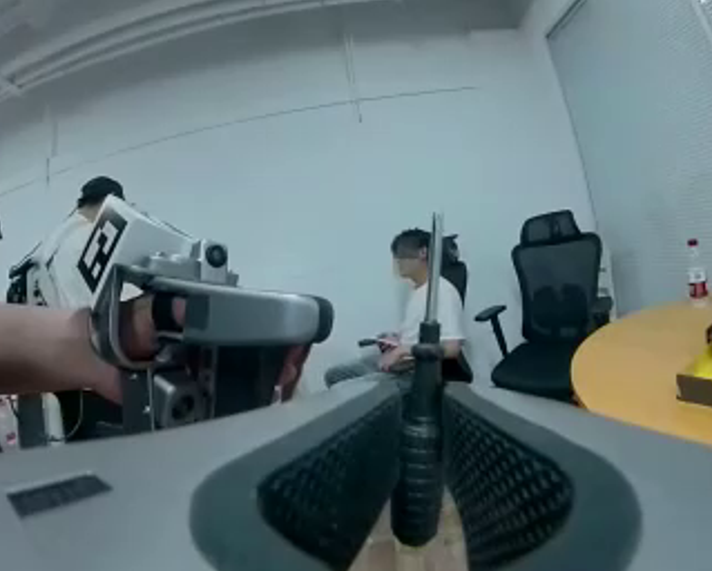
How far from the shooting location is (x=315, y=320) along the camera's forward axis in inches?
7.04

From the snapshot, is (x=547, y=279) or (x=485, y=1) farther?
(x=485, y=1)

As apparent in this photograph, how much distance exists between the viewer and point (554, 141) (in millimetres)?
1883

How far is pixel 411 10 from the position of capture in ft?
6.331

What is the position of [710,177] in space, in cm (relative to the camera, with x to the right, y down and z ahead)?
(143.9, -38.3, 85.1)

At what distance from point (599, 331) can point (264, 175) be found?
2.004 metres

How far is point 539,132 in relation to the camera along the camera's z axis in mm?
1895

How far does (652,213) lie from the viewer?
4.115ft

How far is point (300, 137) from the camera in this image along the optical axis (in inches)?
81.04

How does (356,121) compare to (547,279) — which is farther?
(356,121)

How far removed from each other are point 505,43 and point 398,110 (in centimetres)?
101.9

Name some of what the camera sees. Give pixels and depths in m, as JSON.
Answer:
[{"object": "screwdriver", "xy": [418, 440], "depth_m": 0.107}]

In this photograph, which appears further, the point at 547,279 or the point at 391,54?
the point at 391,54

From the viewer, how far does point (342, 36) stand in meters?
1.989

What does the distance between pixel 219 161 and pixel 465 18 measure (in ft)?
6.743

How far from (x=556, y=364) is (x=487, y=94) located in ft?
5.840

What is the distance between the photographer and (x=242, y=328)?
7.09 inches

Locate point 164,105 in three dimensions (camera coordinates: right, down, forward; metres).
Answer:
(-1.447, -1.214, 2.132)
